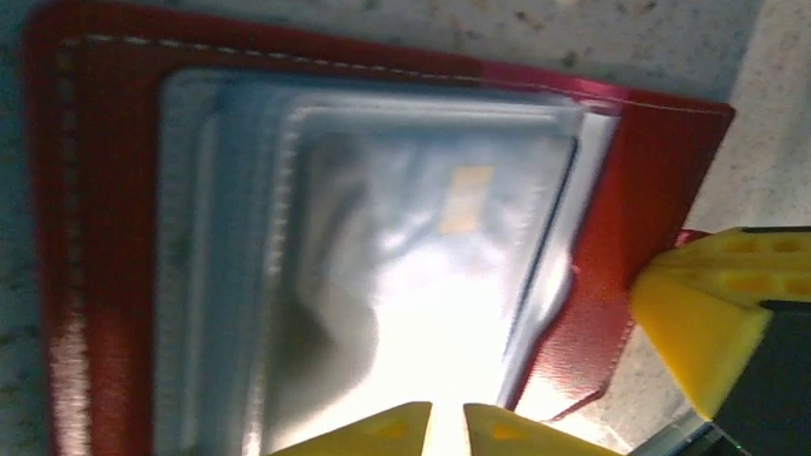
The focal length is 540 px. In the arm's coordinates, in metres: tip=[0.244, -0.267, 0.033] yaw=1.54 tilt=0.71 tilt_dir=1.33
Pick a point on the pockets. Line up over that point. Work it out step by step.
Pockets: at (235, 250)
Going straight down, the gripper lands at: (386, 366)
Error right in the image ≈ -0.022 m
Error up in the image ≈ 0.038 m
Image right, in the arm's axes = (cos(yaw), sin(yaw)) = (cos(1.54), sin(1.54)) = (0.031, 1.000)
Image up, in the arm's axes = (-sin(yaw), cos(yaw)) = (-1.000, 0.031)
Move = error right × image right + error up × image up = -0.022 × (0.031, 1.000) + 0.038 × (-1.000, 0.031) = (-0.039, -0.021) m
New position = tip + move = (0.244, -0.267) + (-0.039, -0.021) = (0.205, -0.288) m
Distance to move = √((-0.039)² + (-0.021)²) = 0.044 m
Lined up before moving (within 0.02 m)? 0.044 ≥ 0.02, so no
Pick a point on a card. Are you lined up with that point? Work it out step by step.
Card: at (414, 236)
Going straight down, the gripper lands at: (386, 366)
Error right in the image ≈ 0.008 m
Error up in the image ≈ 0.027 m
Image right, in the arm's axes = (cos(yaw), sin(yaw)) = (cos(1.54), sin(1.54)) = (0.031, 1.000)
Image up, in the arm's axes = (-sin(yaw), cos(yaw)) = (-1.000, 0.031)
Move = error right × image right + error up × image up = 0.008 × (0.031, 1.000) + 0.027 × (-1.000, 0.031) = (-0.027, 0.009) m
New position = tip + move = (0.244, -0.267) + (-0.027, 0.009) = (0.217, -0.258) m
Distance to move = √((-0.027)² + 0.009²) = 0.028 m
Lined up (within 0.02 m)? 0.028 ≥ 0.02, so no
